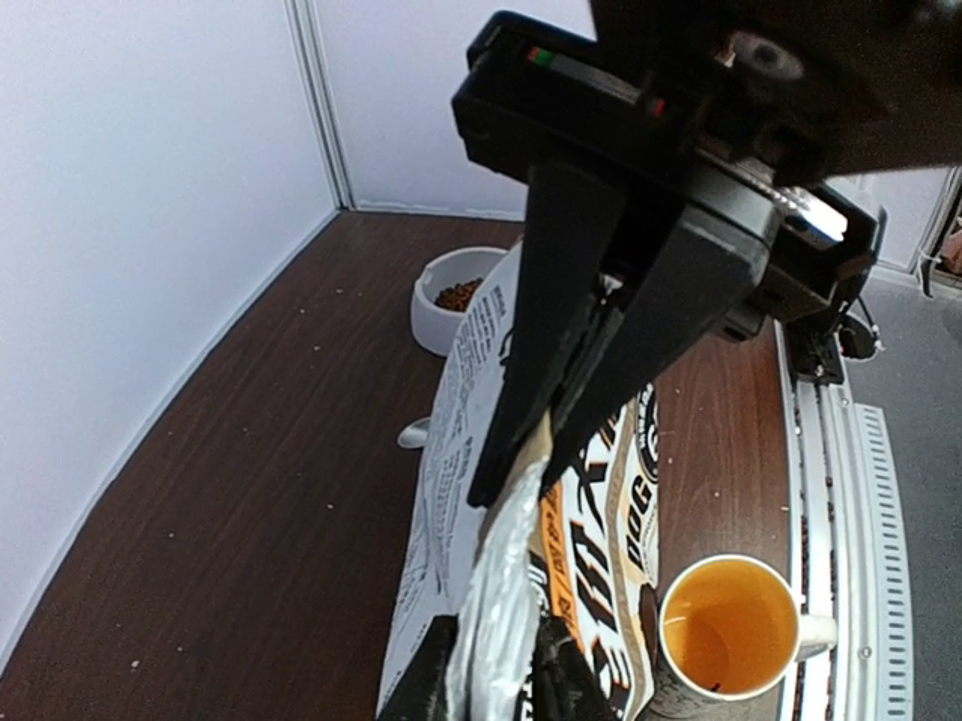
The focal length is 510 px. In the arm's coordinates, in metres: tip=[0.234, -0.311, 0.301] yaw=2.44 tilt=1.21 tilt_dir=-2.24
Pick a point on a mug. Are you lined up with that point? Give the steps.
Mug: at (732, 630)
Going straight down, the gripper lands at: (499, 637)
Gap right in the image ~ 0.148 m
Gap up in the image ~ 0.059 m
Image right, in the arm's axes = (cos(yaw), sin(yaw)) = (cos(2.44), sin(2.44)) = (-0.764, 0.645)
Image up, in the arm's axes = (-sin(yaw), cos(yaw)) = (-0.645, -0.764)
Move = gap right * image right + gap up * image up = 0.148 * (-0.764, 0.645) + 0.059 * (-0.645, -0.764) = (-0.151, 0.050) m
Goal = tip + move = (0.234, -0.311) + (-0.151, 0.050) = (0.083, -0.261) m
Distance to move = sqrt((-0.151)**2 + 0.050**2) = 0.159 m
Lined up (within 0.02 m)? 0.159 >= 0.02, so no
